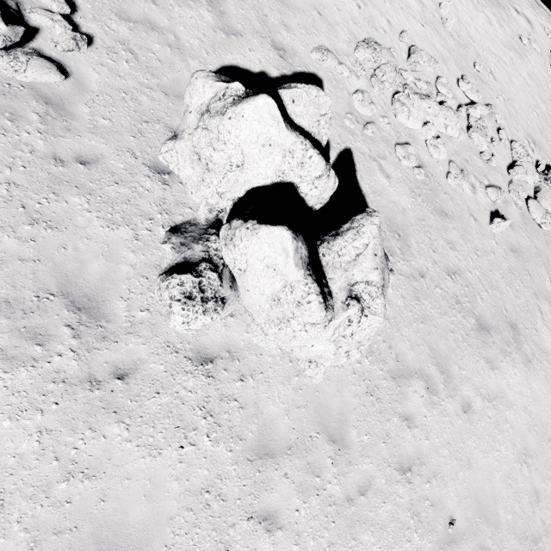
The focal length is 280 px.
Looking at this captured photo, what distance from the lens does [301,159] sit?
5.24 meters

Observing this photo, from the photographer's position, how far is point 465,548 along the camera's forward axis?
7.13m

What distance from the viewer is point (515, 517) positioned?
26.7 ft

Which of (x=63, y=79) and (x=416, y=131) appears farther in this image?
(x=416, y=131)

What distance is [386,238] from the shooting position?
8.55 metres

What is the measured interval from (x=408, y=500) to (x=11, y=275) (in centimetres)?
960

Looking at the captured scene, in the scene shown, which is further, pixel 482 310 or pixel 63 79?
pixel 482 310

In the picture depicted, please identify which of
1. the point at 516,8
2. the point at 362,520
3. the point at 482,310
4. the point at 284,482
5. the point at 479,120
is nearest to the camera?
the point at 284,482

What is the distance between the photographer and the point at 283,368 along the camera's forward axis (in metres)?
6.08

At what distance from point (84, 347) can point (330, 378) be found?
16.6ft

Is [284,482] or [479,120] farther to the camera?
[479,120]

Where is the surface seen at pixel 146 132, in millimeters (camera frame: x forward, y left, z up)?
(6141, 2869, 3195)

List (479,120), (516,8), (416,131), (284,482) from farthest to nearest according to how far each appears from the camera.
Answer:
(516,8) → (479,120) → (416,131) → (284,482)

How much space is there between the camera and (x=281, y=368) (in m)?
6.05

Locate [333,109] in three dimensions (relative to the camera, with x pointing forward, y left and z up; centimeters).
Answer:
(899, -190, 541)

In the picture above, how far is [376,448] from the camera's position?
262 inches

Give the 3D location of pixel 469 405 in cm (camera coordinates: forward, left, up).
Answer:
(837, -590, -394)

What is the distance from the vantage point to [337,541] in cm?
576

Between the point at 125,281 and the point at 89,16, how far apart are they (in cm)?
631

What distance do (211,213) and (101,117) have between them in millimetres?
2966

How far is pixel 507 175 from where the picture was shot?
1237 cm

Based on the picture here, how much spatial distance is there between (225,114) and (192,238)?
240 centimetres

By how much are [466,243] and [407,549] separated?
30.6 feet
